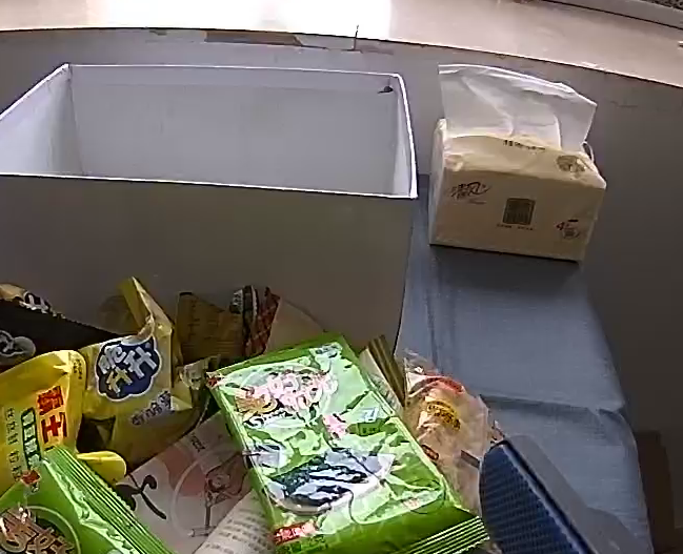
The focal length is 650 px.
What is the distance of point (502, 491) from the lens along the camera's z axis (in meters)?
0.109

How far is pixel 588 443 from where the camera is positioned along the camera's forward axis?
368 millimetres

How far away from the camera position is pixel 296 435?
0.900 feet

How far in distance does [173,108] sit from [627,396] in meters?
0.647

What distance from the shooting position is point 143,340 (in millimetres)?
304

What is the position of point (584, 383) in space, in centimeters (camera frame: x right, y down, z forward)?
(16.5, 7.0, 41.1)

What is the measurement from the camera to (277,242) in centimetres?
36.2

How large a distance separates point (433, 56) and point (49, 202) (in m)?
0.371

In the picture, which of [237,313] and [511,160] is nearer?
[237,313]

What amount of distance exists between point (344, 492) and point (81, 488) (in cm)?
11.3

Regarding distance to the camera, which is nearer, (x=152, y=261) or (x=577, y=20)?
(x=152, y=261)

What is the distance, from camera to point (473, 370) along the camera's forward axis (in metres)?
0.413

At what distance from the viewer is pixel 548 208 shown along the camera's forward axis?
49.4cm

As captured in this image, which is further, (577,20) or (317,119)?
(577,20)

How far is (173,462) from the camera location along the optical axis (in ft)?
1.002

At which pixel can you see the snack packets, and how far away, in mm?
[176,479], 300 mm

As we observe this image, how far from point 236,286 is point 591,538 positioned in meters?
0.315

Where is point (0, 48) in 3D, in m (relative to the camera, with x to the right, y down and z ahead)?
(-0.354, -0.246, 0.588)
